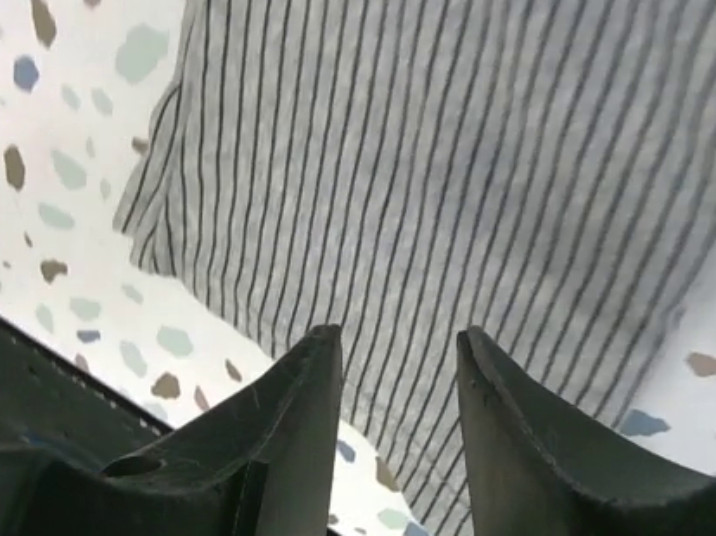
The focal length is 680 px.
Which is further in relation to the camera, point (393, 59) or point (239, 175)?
point (239, 175)

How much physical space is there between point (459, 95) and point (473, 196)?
0.029 m

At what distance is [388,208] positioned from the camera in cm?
21.8

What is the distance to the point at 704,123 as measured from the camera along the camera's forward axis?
0.162m

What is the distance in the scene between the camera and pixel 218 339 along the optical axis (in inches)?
11.03

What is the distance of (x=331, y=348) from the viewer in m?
0.131

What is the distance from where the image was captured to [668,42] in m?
0.159

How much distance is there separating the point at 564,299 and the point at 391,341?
0.213 ft

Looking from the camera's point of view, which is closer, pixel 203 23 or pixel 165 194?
pixel 203 23

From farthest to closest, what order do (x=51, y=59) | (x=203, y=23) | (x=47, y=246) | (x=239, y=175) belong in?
(x=47, y=246) > (x=51, y=59) > (x=239, y=175) > (x=203, y=23)

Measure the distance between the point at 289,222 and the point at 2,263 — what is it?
0.172 metres

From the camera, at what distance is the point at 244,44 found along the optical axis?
21.6cm

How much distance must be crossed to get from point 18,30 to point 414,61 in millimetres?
164

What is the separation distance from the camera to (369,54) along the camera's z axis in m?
0.198

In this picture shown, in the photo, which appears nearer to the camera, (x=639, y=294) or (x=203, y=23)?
(x=639, y=294)

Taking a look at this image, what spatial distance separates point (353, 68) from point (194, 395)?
0.549 feet

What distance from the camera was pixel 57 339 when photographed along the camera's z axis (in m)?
0.335

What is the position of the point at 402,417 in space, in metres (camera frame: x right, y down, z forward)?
(0.016, 0.053, 0.243)

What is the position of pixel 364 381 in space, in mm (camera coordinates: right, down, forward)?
(2, 40, 242)

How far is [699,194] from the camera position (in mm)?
168

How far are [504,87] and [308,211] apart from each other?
81mm

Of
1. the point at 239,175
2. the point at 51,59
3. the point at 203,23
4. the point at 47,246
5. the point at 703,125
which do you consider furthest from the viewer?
the point at 47,246

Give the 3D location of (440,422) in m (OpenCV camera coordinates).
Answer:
(0.029, 0.053, 0.235)
